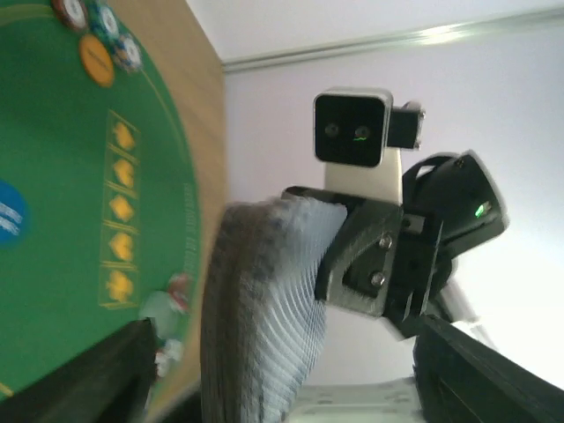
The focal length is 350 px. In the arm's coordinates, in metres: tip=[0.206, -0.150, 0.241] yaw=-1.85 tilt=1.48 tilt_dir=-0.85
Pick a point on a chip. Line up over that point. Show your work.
Chip: at (104, 25)
Spot straight below the gripper: left of the picture
Error right in the picture: about 0.078 m
Error up in the picture: about 0.360 m
Picture right, in the arm's axes = (cos(yaw), sin(yaw)) = (cos(-1.85), sin(-1.85)) = (-0.276, -0.961)
Picture up, in the arm's axes = (-sin(yaw), cos(yaw)) = (0.961, -0.276)
Move = error right * picture right + error up * picture up = 0.078 * (-0.276, -0.961) + 0.360 * (0.961, -0.276) = (0.324, -0.174) m
Goal = tip + move = (0.206, -0.150) + (0.324, -0.174) = (0.530, -0.324) m
Length of the move = sqrt(0.324^2 + (-0.174)^2) = 0.368 m
Already lined up (within 0.02 m)? 0.368 >= 0.02, so no
